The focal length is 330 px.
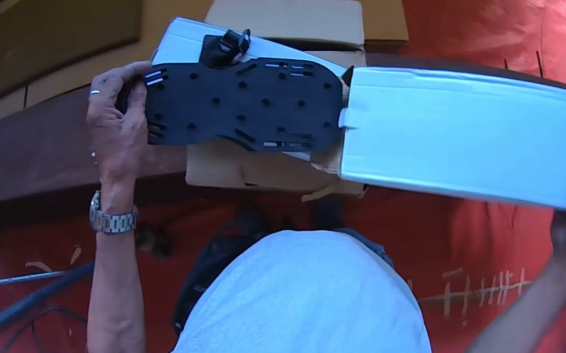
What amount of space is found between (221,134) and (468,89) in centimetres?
31.4

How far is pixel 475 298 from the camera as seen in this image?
1.429 m

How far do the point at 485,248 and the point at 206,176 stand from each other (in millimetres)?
1529

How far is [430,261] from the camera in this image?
1.439m

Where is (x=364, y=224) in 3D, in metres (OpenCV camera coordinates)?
(0.364, 0.213, 1.406)

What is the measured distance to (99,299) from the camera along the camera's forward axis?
13.15 inches

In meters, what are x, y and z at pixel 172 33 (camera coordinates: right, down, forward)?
(-0.177, -0.230, 0.460)

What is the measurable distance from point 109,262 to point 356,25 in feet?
1.682

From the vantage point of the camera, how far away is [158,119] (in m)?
0.391

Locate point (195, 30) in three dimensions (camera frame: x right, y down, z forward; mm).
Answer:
(-139, -229, 458)

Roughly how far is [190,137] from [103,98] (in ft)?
0.425

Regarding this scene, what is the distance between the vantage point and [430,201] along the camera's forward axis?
1.396m

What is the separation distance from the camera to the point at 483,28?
142.6 centimetres

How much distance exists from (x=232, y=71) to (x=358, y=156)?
20.0 cm

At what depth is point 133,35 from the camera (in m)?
1.224

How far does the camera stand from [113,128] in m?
0.317

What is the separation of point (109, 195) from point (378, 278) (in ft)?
1.072

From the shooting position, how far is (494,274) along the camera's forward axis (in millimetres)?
1430
